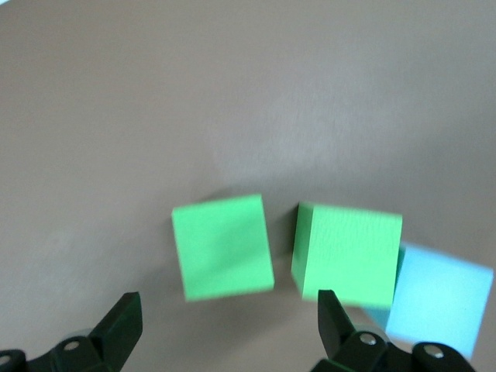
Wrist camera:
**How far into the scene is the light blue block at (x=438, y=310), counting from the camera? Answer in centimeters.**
20.1 cm

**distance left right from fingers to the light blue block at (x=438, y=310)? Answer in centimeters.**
Right: 13.8 cm

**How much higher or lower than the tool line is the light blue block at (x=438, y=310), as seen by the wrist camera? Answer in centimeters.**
Down: 2.8 cm

